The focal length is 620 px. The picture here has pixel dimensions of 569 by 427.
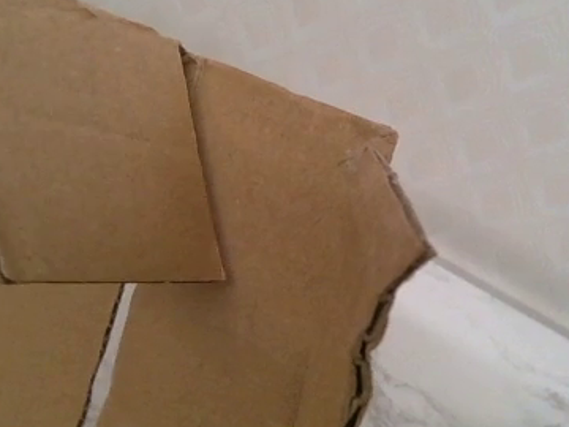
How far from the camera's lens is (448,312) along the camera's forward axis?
0.429 meters

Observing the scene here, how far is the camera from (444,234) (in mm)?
491

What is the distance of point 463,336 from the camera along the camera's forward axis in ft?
1.361

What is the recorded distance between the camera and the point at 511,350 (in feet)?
1.367

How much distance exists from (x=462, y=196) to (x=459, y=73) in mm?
95

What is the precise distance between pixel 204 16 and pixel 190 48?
0.033m

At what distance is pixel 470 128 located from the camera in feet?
1.457

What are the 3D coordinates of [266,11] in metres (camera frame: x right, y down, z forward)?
(-0.014, -0.153, 0.478)

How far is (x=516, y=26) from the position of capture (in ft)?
1.304

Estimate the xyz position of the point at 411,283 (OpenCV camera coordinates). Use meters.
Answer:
(0.091, 0.051, 0.442)

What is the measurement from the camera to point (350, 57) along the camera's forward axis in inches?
18.21

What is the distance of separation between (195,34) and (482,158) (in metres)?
0.253

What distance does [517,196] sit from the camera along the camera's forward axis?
0.451 m

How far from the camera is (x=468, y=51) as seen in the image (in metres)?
0.419

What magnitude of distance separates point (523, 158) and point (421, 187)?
0.082m

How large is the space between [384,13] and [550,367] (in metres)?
0.269

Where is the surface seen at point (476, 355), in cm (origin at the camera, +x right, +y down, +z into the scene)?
(12.7, 9.3, 40.4)
